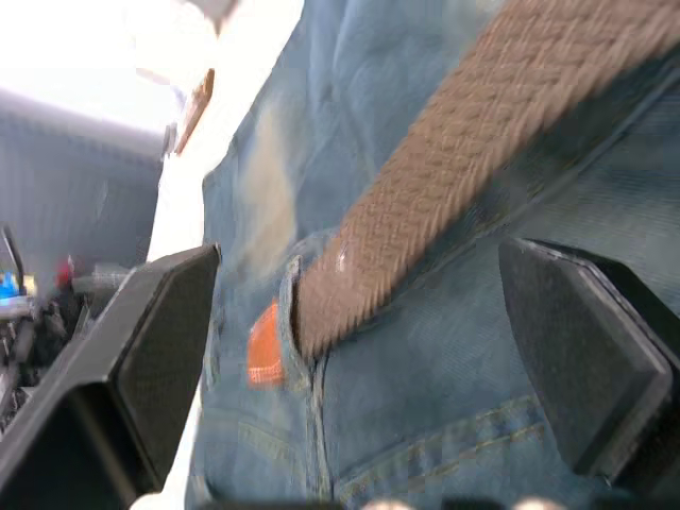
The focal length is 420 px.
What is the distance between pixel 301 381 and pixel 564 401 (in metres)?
0.132

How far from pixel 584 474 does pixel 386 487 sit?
0.076m

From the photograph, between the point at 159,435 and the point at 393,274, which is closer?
the point at 159,435

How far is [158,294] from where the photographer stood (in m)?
0.069

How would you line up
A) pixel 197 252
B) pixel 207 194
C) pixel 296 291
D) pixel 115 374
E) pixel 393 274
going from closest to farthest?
pixel 115 374 → pixel 197 252 → pixel 393 274 → pixel 296 291 → pixel 207 194

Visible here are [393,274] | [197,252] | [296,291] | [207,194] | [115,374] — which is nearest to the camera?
[115,374]

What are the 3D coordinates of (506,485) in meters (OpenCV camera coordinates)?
(0.039, 0.055, 0.096)

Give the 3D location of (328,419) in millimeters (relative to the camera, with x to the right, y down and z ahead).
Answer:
(-5, 70, 173)

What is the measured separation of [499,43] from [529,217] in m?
0.044

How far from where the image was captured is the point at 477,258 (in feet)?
0.391

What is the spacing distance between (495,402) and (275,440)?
128 mm

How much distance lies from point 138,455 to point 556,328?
0.074m

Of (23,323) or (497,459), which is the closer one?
(497,459)

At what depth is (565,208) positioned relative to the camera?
106 mm

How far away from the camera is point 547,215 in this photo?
107 mm

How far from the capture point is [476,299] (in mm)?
121

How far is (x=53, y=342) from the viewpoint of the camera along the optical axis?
24.6 centimetres

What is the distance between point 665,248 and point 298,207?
194 mm

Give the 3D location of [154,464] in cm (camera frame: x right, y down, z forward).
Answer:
(-3.0, 3.5, 6.8)

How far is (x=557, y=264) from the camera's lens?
7.6 cm

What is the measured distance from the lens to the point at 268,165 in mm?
326

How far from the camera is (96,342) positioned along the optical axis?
6.2 centimetres

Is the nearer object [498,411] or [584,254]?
[584,254]
